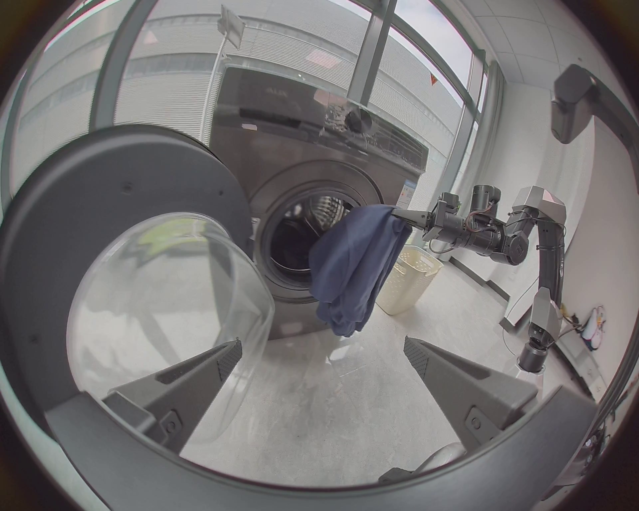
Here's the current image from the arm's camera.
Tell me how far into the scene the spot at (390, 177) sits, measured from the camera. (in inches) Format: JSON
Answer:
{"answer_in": 17.6}
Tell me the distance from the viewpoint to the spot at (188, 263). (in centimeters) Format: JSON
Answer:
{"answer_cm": 17.5}
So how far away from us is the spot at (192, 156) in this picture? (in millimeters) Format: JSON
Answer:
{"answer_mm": 135}
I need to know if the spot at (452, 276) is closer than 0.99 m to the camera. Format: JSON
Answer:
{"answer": false}
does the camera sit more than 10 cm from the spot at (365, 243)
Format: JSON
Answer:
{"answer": true}
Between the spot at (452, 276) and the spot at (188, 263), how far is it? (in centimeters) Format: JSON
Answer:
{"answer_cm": 234.1}
